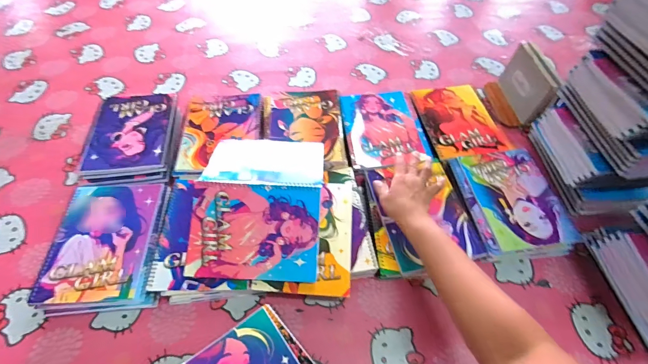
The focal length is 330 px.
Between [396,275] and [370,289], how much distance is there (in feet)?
0.16

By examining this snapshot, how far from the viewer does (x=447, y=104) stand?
2.414 ft

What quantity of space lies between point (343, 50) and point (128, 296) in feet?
2.44

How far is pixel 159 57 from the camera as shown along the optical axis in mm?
856

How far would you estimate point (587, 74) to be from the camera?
1.768ft

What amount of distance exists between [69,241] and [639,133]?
2.849 ft

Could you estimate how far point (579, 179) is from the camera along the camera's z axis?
0.56 meters

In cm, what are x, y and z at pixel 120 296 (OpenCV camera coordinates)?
(-29.8, 16.7, 48.2)

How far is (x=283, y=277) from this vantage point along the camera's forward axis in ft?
1.61

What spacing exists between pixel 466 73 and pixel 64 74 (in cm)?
100.8

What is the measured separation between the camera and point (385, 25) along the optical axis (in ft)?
3.17

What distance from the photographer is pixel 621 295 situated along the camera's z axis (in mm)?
489

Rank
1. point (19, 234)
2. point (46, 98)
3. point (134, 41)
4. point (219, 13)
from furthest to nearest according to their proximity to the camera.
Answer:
point (219, 13), point (134, 41), point (46, 98), point (19, 234)

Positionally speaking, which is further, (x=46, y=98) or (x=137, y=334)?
(x=46, y=98)

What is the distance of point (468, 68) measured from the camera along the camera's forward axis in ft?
2.82

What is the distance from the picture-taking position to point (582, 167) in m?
0.55

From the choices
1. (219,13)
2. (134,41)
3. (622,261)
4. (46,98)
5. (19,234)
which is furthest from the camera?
(219,13)

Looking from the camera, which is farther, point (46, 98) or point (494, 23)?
point (494, 23)

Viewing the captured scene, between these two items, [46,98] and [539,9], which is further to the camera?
[539,9]

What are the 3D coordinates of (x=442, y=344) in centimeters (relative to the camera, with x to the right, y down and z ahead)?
(17.6, 24.2, 49.1)

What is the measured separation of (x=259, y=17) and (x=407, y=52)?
448 mm

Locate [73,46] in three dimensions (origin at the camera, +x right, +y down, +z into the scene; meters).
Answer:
(-0.668, -0.361, 0.879)

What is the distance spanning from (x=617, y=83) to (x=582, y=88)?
6.2cm
